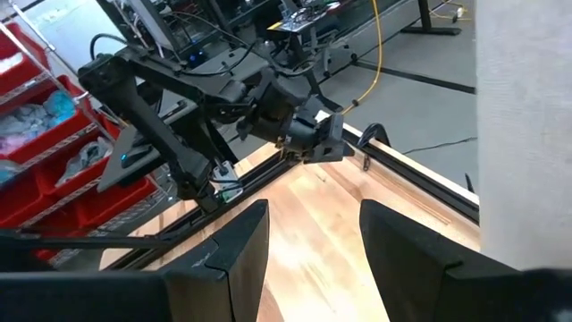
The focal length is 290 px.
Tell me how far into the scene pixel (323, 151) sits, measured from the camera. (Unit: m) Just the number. 0.552
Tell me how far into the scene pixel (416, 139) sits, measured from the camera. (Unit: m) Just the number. 1.930
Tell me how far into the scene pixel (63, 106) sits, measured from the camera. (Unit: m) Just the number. 1.994
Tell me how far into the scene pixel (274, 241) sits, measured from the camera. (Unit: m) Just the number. 0.581
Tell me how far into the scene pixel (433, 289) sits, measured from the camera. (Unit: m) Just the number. 0.061
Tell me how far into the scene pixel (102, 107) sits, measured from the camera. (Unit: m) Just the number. 2.340
